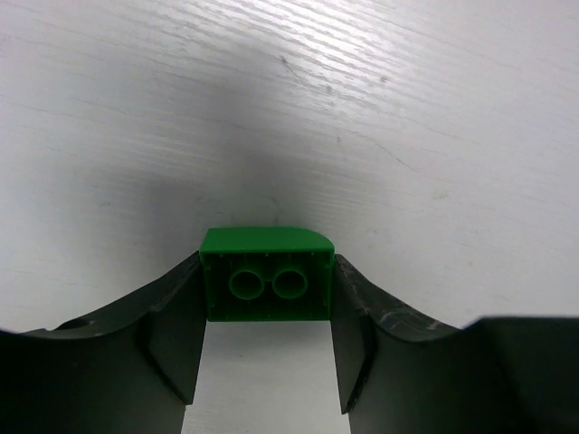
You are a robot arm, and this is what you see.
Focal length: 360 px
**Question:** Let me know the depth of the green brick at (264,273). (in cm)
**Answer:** Close to 12.6 centimetres.

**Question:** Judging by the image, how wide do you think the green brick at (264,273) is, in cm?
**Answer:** Roughly 4.6 centimetres.

